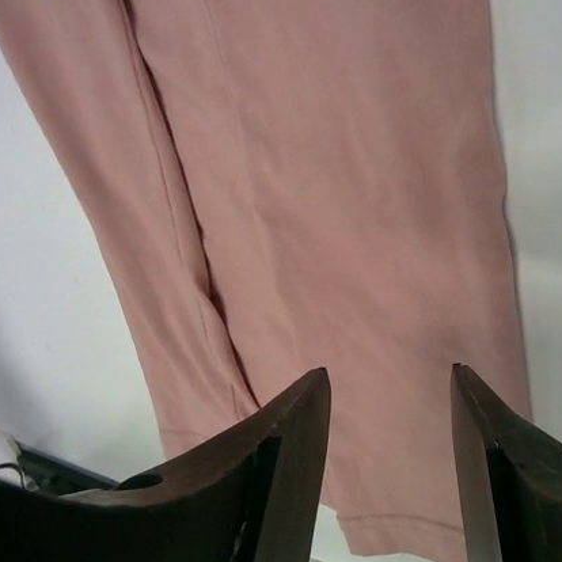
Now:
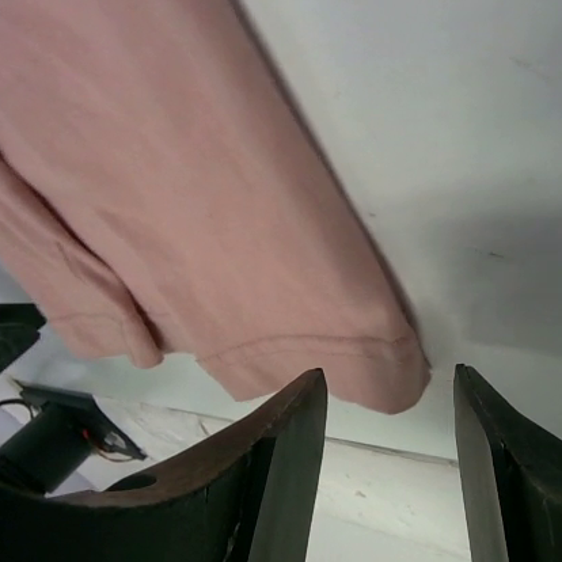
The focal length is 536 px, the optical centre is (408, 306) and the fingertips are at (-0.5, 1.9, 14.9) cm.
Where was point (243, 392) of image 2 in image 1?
[362, 549]
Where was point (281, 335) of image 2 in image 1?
[423, 518]
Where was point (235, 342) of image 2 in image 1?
[378, 512]
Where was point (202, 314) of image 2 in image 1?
[360, 485]
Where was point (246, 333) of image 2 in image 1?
[391, 508]
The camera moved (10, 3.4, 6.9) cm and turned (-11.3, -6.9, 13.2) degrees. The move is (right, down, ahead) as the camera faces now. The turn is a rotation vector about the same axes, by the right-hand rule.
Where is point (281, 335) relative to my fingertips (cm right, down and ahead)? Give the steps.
Match in image 1: (423, 518)
Lens distortion: small
With the camera's turn undone = (423, 518) rotated by (11.3, 6.9, -13.2) degrees = (520, 390)
Shift in x = 520 - 281 = 239 px
Pixels from centre = 520 - 408 = 112 px
Depth = (focal length · move right - pixels from centre · move ahead) / shift = (536 · 10 - 112 · 6.9) / 239 = (5360 - 772.8) / 239 = 4587.2 / 239 = 19.2 cm
Right of the camera = (x - centre x) · depth / focal length = (281 - 408) · 19.2 / 536 = -4.5 cm
Down from the camera = (y - centre y) · depth / focal length = (335 - 306) · 19.2 / 536 = 1.0 cm
Offset = (right, down, depth) - fingertips = (-4.5, 1.0, 19.2) - (-0.5, 1.9, 14.9) = (-4.0, -0.9, 4.3) cm
Between the fingers? no
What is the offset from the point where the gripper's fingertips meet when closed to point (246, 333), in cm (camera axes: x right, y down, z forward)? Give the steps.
Match in image 1: (391, 508)
Lens distortion: small
With the camera's turn undone = (391, 508) rotated by (11.3, 6.9, -13.2) degrees = (487, 387)
Shift in x = 487 - 246 = 241 px
Pixels from centre = 487 - 408 = 79 px
Depth = (focal length · move right - pixels from centre · move ahead) / shift = (536 · 10 - 79 · 6.9) / 241 = (5360 - 545.1) / 241 = 4814.9 / 241 = 20.0 cm
Right of the camera = (x - centre x) · depth / focal length = (246 - 408) · 20.0 / 536 = -6.0 cm
Down from the camera = (y - centre y) · depth / focal length = (333 - 306) · 20.0 / 536 = 1.0 cm
Offset = (right, down, depth) - fingertips = (-6.0, 1.0, 20.0) - (-0.5, 1.9, 14.9) = (-5.5, -0.9, 5.1) cm
Between the fingers? no
